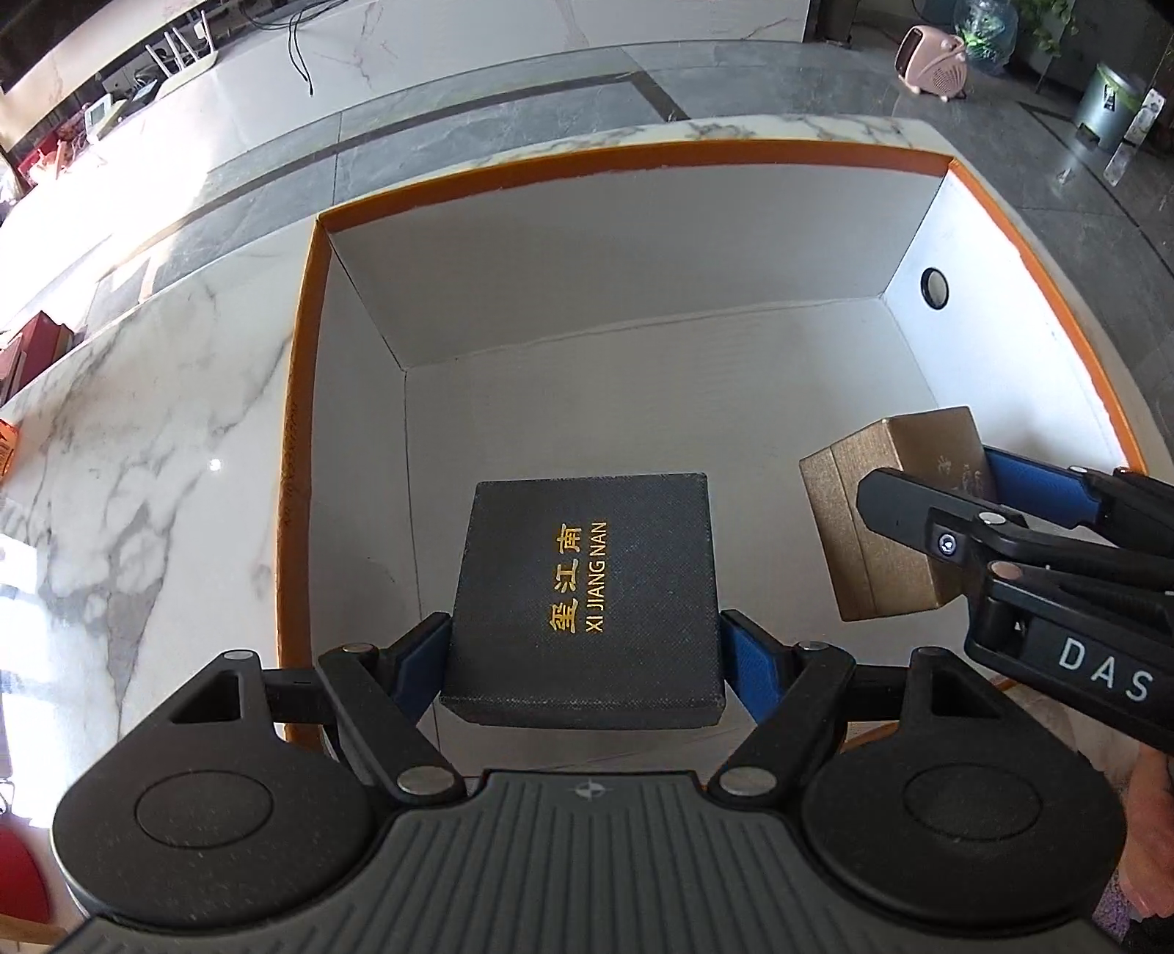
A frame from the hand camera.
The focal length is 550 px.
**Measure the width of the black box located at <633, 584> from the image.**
Something like 6.6 centimetres.

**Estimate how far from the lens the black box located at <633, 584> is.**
It's roughly 13.5 centimetres from the lens.

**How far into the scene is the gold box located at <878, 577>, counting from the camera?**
15.0 centimetres from the camera.

